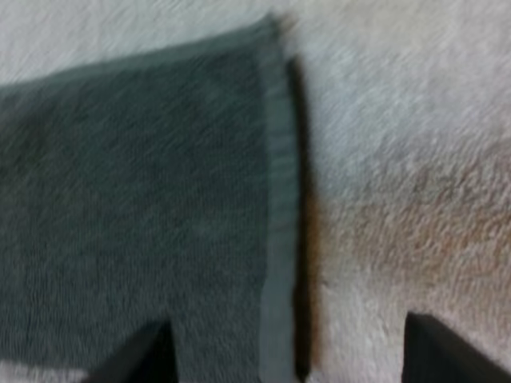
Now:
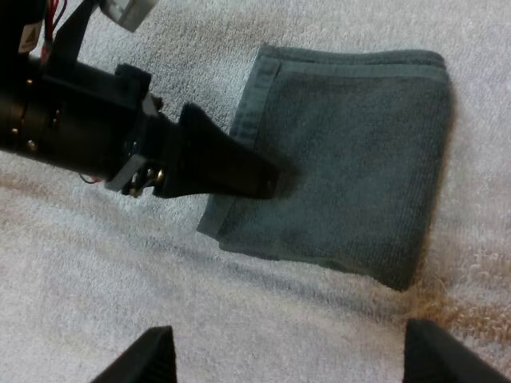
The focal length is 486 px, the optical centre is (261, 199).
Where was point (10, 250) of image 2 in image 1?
out of view
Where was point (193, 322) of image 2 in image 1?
out of view
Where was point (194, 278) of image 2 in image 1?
out of view
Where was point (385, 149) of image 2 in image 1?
[240, 279]
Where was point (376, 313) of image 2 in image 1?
out of view
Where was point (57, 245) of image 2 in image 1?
out of view
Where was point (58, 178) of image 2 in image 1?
out of view
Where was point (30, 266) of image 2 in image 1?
out of view
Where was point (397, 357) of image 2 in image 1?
out of view
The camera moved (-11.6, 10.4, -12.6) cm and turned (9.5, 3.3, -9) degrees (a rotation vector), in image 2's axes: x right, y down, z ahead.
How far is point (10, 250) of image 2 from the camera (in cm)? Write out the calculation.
Same point in image 1: out of view, so can't triangulate
Estimated depth ≈ 43.2 cm
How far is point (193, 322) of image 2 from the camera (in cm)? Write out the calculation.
Same point in image 1: out of view, so can't triangulate
Estimated depth ≈ 36.5 cm
